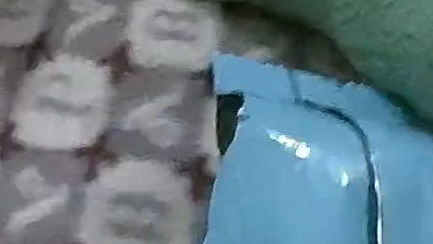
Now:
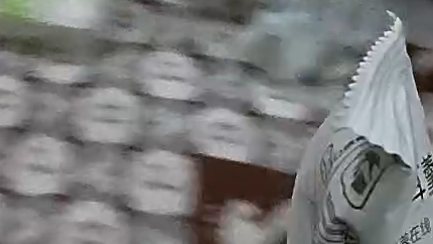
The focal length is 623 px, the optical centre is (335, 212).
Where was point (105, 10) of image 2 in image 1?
out of view
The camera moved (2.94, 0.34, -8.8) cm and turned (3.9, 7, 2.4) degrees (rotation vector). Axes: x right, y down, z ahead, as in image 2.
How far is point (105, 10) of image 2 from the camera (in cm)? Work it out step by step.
In image 1: out of view, so can't triangulate
Depth by eye: about 25.5 cm
